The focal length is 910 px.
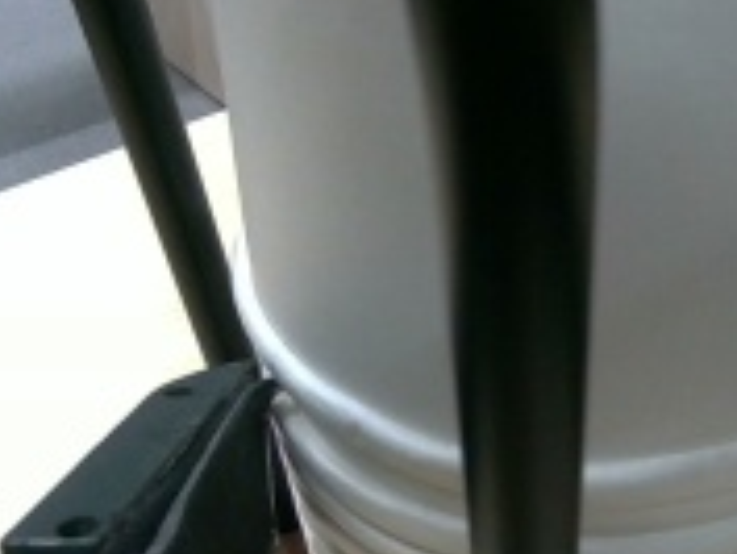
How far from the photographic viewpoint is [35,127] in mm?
1649

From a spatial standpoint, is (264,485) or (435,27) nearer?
(435,27)

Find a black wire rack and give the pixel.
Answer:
(514, 268)

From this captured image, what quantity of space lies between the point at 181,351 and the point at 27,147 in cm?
150.4

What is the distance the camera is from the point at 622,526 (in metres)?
0.065

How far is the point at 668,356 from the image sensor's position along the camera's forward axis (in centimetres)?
5.8

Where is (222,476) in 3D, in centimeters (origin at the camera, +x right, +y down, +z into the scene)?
(-1.2, 1.7, 7.9)

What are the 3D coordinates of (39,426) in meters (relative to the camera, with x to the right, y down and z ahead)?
(-0.061, 0.029, 0.180)

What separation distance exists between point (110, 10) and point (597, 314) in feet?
0.190

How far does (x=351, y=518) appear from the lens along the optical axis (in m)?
0.079

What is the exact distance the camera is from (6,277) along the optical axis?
222mm

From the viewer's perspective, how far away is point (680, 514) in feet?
0.212

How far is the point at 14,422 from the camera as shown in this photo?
18.3 cm

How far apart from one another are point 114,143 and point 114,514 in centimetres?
157.2

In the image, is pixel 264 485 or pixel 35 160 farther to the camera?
pixel 35 160

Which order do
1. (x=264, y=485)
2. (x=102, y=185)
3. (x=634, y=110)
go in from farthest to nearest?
(x=102, y=185) > (x=264, y=485) > (x=634, y=110)

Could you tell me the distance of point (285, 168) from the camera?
0.214 ft

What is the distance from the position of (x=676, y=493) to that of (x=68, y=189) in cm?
21.4
